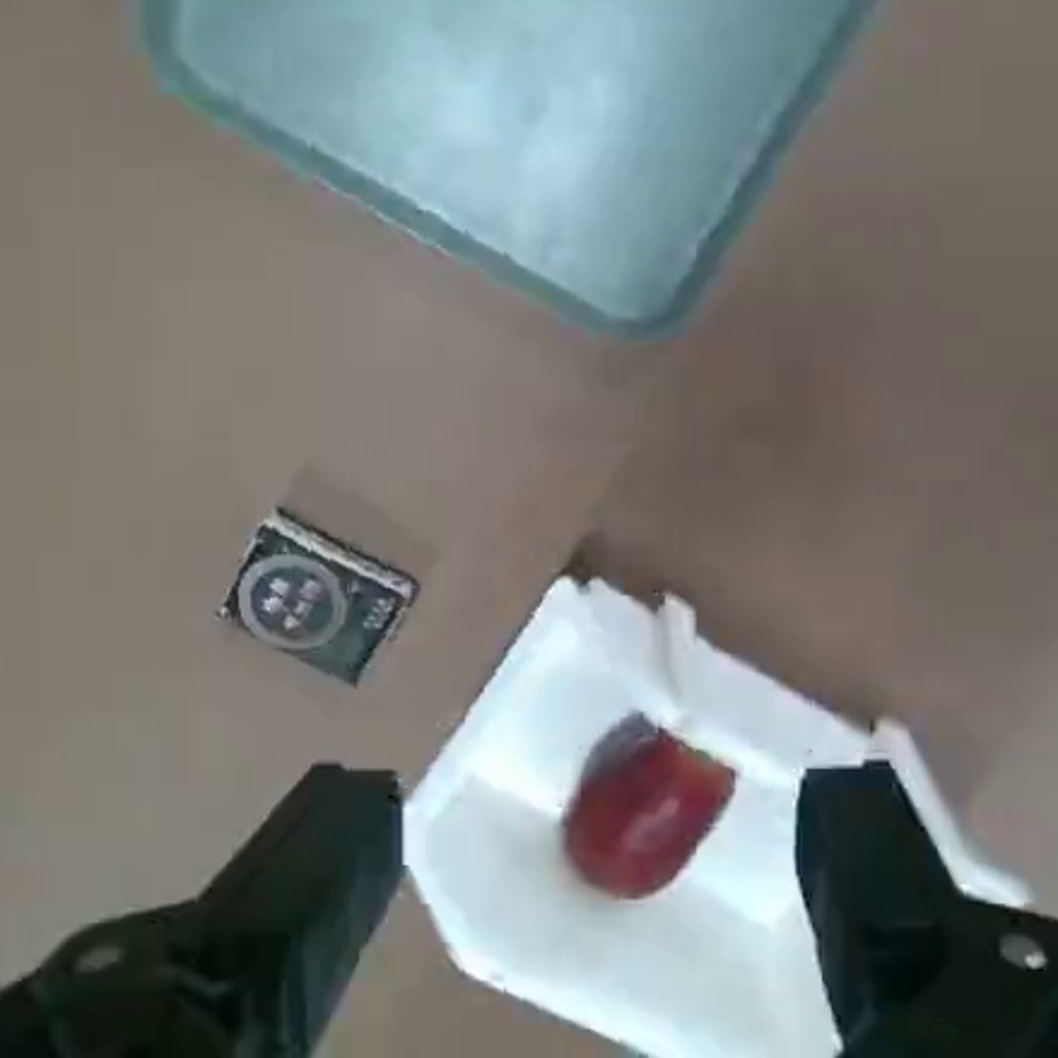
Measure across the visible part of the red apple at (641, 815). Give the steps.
Physical size ≈ 6.4 cm
Edges: (578, 780), (698, 848)
Size in the image = √((698 − 578)² + (848 − 780)²) = 138 px
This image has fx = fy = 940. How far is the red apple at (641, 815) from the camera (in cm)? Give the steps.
Distance from the camera = focal length × physical size ÷ size in the image = 940 × 6.4 ÷ 138 = 43.6 cm
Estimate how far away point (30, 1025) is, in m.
0.083
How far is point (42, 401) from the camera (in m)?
0.417
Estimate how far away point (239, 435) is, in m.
0.426
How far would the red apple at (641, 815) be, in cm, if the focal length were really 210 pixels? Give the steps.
Distance from the camera = focal length × physical size ÷ size in the image = 210 × 6.4 ÷ 138 = 9.7 cm
